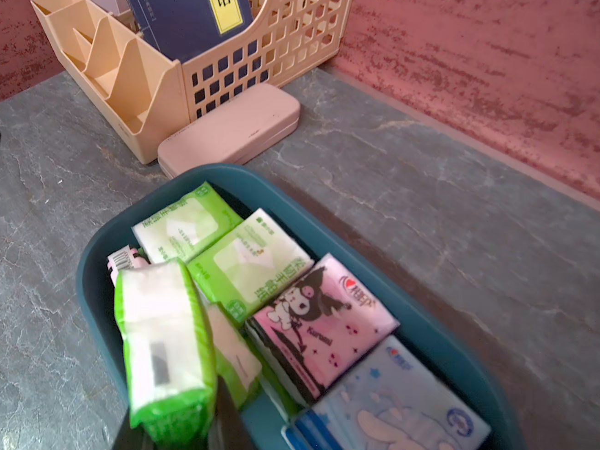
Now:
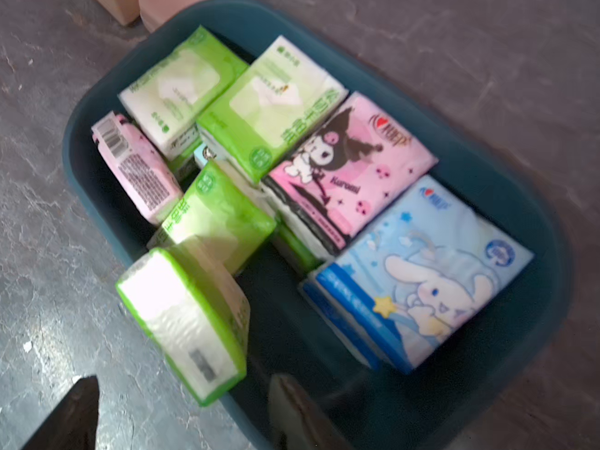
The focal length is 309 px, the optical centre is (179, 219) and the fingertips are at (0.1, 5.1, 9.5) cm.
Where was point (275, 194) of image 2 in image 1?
[258, 336]
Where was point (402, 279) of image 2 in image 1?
[373, 437]
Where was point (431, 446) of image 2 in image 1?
out of view
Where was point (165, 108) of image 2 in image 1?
[170, 244]
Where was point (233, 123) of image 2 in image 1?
[215, 275]
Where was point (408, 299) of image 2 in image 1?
out of view
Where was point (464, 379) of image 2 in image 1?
out of view
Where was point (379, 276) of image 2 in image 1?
[352, 430]
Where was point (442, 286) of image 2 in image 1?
[410, 449]
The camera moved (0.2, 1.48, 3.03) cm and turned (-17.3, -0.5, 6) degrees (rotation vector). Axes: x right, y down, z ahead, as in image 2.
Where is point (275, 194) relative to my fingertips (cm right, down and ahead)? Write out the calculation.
Same point in image 1: (258, 336)
Lens distortion: small, but non-square pixels can throw off triangulation
Estimated depth: about 16.6 cm
Right of the camera = (x - centre x) * depth / focal length = (275 - 179) * 16.6 / 309 = 5.2 cm
Down from the camera = (y - centre y) * depth / focal length = (194 - 219) * 16.6 / 309 = -1.3 cm
From the fingertips = (right, down, depth) - fingertips = (5.2, -1.3, 16.6) - (0.1, 5.1, 9.5) = (5.1, -6.4, 7.1) cm
Between the fingers? no
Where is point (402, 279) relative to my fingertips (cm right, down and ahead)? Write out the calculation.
Same point in image 1: (373, 437)
Lens distortion: small
Corrected for the turn = (373, 437) rotated by (17.3, 0.5, -6) degrees = (365, 302)
Parallax in x = 365 - 402 = -37 px
Pixels from centre = 365 - 179 = 186 px
Depth = (focal length * move right - pixels from centre * move ahead) / parallax = (309 * 0.2 - 186 * 3.03) / (-37) = (61.8 - 563.58) / (-37) = -501.78 / (-37) = 13.6 cm
Right of the camera: about 9.9 cm
Down from the camera: about 2.5 cm
From the fingertips = (right, down, depth) - fingertips = (9.9, 2.5, 13.6) - (0.1, 5.1, 9.5) = (9.8, -2.6, 4.1) cm
Between the fingers? no
